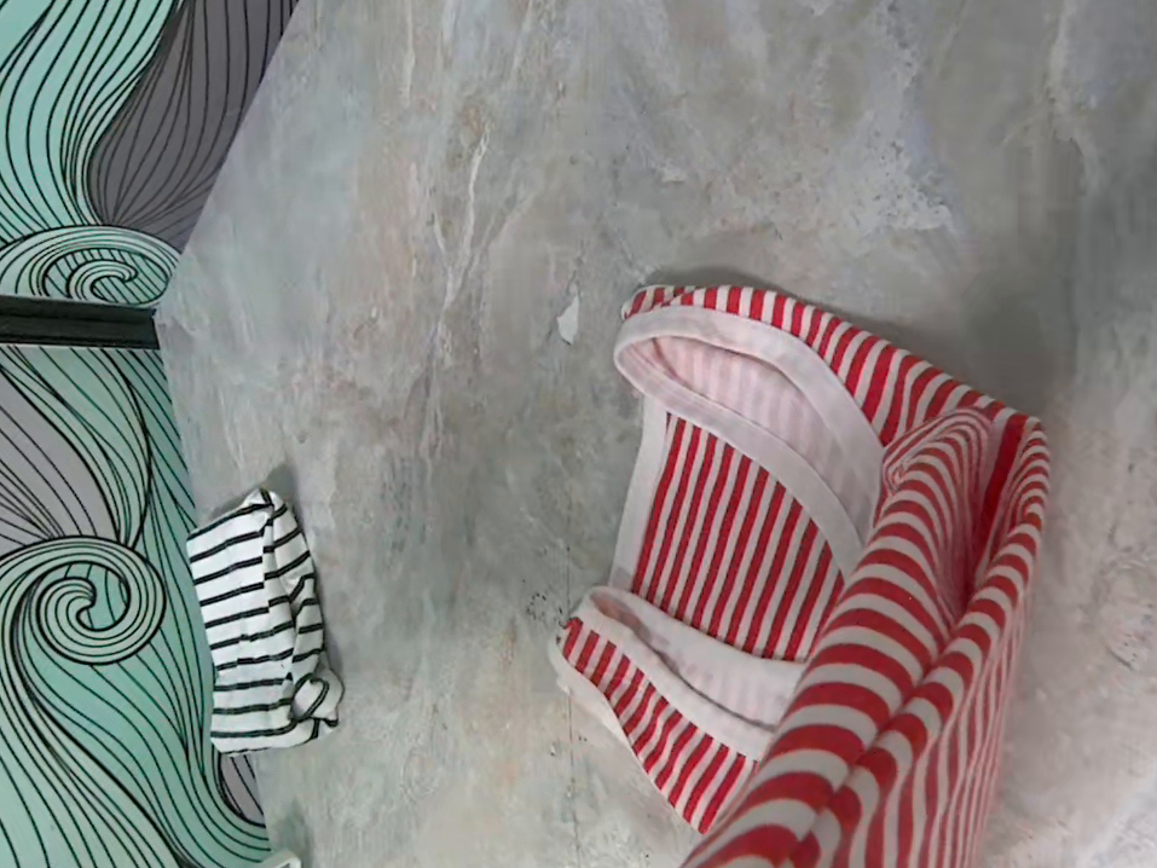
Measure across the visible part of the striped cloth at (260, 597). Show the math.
Actual size ≈ 17.5 cm
Edge pixels: (248, 497), (280, 745)
Size in pixels = √((280 - 248)² + (745 - 497)²) = 250 px
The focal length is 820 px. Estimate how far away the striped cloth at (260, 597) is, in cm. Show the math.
Distance from the camera = focal length × actual size / size in pixels = 820 × 17.5 / 250 = 57.4 cm
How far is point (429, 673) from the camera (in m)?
0.51
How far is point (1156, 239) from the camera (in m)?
0.22
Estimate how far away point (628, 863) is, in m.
0.40
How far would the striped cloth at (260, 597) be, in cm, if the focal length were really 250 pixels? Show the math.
Distance from the camera = focal length × actual size / size in pixels = 250 × 17.5 / 250 = 17.5 cm
